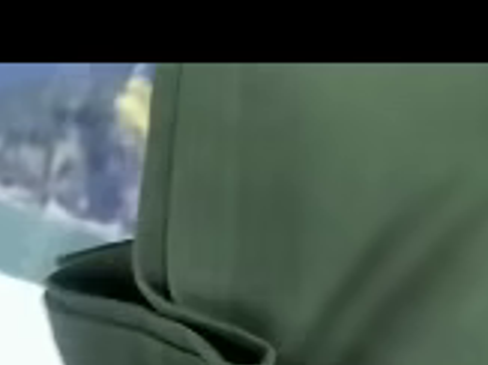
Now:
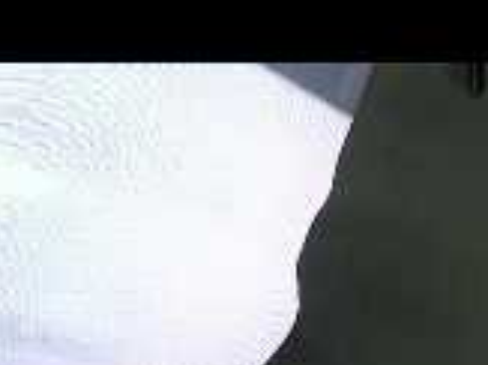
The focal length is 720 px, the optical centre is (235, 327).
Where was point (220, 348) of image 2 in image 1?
out of view
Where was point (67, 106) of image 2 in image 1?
out of view
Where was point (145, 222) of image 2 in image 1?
out of view
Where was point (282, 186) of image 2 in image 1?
out of view
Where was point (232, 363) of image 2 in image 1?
out of view
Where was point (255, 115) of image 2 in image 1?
out of view
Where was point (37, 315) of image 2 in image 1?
out of view
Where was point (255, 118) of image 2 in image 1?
out of view
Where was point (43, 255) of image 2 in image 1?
out of view
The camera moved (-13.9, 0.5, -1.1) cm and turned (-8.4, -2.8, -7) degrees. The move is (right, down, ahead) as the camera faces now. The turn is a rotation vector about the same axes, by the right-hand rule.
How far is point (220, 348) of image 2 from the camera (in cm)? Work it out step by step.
Same point in image 1: out of view, so can't triangulate
Depth by eye ≈ 29.4 cm
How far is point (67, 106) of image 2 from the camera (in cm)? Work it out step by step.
Same point in image 1: out of view, so can't triangulate
Depth by eye ≈ 25.0 cm
